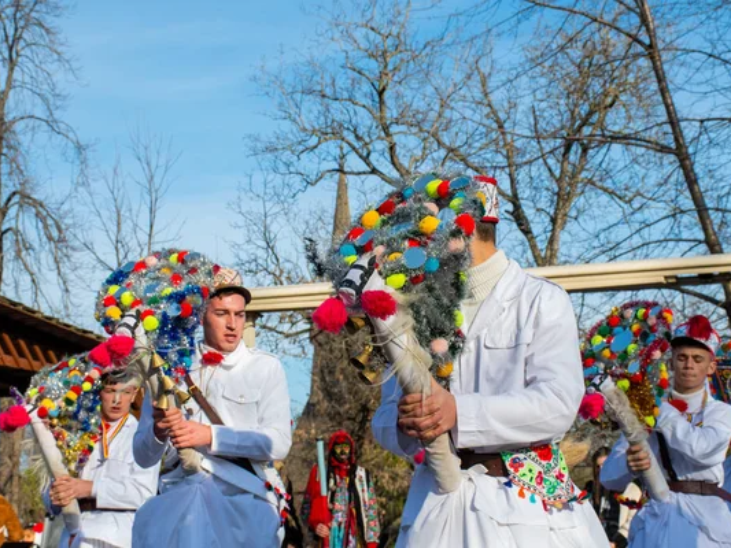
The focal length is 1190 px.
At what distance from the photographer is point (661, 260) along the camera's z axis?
10.2m

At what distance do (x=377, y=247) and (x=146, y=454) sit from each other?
284 cm

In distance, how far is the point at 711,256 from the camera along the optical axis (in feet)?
33.2

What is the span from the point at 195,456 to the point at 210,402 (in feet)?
1.68

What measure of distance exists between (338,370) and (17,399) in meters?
12.1

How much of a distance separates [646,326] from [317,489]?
6.03m

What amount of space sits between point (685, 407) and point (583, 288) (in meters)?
2.21

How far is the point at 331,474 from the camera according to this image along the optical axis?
43.9 feet

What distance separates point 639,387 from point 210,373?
2773mm

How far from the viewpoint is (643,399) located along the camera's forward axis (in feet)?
25.5

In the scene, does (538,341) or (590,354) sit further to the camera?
(590,354)

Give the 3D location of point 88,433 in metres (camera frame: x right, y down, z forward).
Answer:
(-1.92, 1.11, 8.21)

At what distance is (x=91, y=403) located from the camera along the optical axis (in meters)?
8.34

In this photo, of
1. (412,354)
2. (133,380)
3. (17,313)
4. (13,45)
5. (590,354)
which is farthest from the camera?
(13,45)

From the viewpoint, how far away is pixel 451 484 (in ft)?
13.3

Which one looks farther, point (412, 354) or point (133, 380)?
point (133, 380)

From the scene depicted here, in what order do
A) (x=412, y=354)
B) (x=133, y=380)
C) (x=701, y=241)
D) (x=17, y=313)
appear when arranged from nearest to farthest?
(x=412, y=354), (x=133, y=380), (x=17, y=313), (x=701, y=241)

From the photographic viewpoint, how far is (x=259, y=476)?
6.85m

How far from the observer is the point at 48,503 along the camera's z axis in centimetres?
806

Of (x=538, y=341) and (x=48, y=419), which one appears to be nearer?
(x=538, y=341)

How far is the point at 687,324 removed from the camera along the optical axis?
8155mm

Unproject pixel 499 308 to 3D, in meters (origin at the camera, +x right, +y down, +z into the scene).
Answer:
(0.49, 0.13, 4.30)

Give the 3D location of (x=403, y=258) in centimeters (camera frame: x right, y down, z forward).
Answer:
(12, -5, 385)
